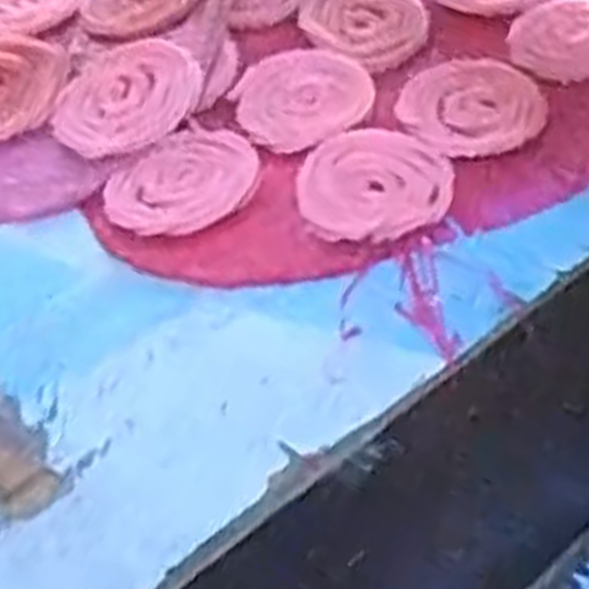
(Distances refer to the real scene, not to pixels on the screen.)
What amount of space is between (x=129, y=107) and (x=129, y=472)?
0.243 metres

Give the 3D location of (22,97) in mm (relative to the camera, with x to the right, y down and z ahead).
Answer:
(-157, -114, 667)

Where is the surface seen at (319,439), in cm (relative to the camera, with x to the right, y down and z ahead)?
(1.1, 5.9, 48.5)

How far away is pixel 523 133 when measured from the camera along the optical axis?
599 millimetres

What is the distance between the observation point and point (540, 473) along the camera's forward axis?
0.684 m

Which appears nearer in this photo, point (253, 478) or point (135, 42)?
point (253, 478)

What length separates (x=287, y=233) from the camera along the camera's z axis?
571mm

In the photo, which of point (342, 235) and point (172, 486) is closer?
point (172, 486)

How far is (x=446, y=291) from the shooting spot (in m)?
0.526

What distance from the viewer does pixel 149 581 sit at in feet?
1.473

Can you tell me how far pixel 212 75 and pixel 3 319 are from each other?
0.195 metres

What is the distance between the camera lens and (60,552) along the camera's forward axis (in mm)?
465

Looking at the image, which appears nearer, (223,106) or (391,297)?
(391,297)

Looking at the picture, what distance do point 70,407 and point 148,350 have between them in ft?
0.140

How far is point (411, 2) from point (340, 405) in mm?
314

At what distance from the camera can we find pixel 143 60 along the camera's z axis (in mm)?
668

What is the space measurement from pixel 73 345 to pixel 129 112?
0.169 meters

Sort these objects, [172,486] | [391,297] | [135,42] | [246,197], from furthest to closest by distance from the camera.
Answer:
1. [135,42]
2. [246,197]
3. [391,297]
4. [172,486]

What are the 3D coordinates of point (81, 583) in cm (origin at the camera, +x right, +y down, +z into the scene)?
(-8.0, 10.8, 45.2)

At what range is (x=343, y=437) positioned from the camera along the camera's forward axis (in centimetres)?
48.2

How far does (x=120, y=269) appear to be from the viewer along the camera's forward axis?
0.571 m

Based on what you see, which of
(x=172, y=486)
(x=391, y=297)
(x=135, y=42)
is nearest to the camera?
(x=172, y=486)

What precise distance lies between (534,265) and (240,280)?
5.53 inches
